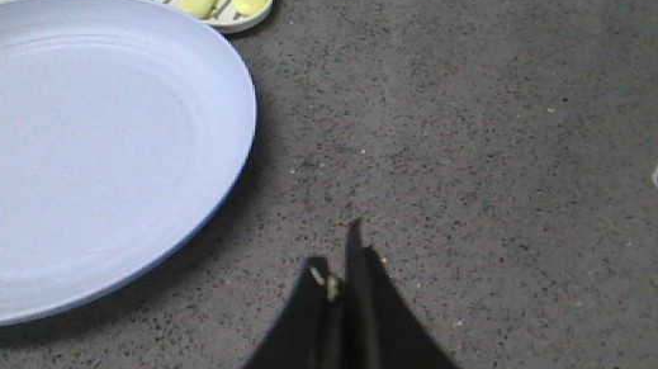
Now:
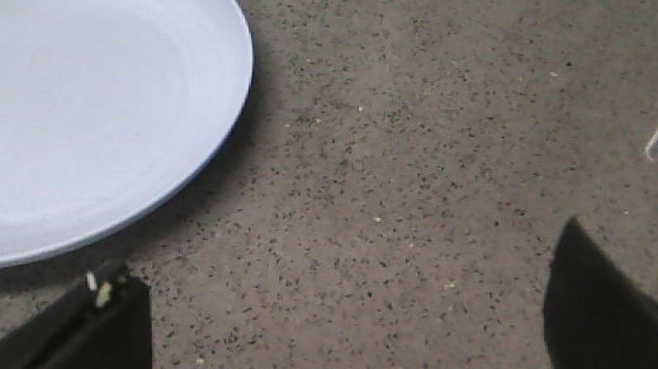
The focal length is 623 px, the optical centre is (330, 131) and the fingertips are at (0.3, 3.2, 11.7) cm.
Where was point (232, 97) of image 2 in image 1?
[237, 148]
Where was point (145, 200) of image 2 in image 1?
[155, 252]
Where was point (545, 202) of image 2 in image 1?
[549, 236]
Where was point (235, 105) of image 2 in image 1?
[240, 155]
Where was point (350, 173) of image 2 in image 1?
[355, 215]
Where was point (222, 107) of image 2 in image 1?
[228, 157]
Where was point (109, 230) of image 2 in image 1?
[121, 282]
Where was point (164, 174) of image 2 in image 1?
[173, 225]
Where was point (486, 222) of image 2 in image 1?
[491, 259]
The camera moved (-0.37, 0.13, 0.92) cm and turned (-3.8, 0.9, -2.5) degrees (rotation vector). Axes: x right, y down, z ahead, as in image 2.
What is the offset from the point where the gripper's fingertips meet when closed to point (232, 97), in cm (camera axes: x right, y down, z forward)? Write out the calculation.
In image 1: (237, 148)
Lens distortion: small
Without the rotation = (237, 148) rotated by (3.8, -0.9, 2.5) degrees = (227, 102)
Disparity in x = 227 - 232 = -5 px, too small to triangulate
Depth by eye ~ 31.0 cm
Right of the camera = (x - centre x) * depth / focal length = (232 - 330) * 31.0 / 623 = -4.9 cm
Down from the camera = (y - centre y) * depth / focal length = (97 - 131) * 31.0 / 623 = -1.7 cm
Offset = (right, down, depth) - fingertips = (-4.9, -1.7, 31.0) - (0.3, 3.2, 11.7) = (-5.2, -4.9, 19.3) cm
Is that point where the fingertips would close? no
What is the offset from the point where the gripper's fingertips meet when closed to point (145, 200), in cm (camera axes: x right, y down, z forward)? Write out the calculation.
In image 1: (155, 252)
Lens distortion: small
Without the rotation = (155, 252) rotated by (3.8, -0.9, 2.5) degrees = (142, 202)
Disparity in x = 142 - 145 = -3 px, too small to triangulate
Depth by eye ~ 27.8 cm
Right of the camera = (x - centre x) * depth / focal length = (145 - 330) * 27.8 / 623 = -8.3 cm
Down from the camera = (y - centre y) * depth / focal length = (200 - 131) * 27.8 / 623 = 3.1 cm
Offset = (right, down, depth) - fingertips = (-8.3, 3.1, 27.8) - (0.3, 3.2, 11.7) = (-8.6, -0.1, 16.1) cm
Is that point where the fingertips would close? no
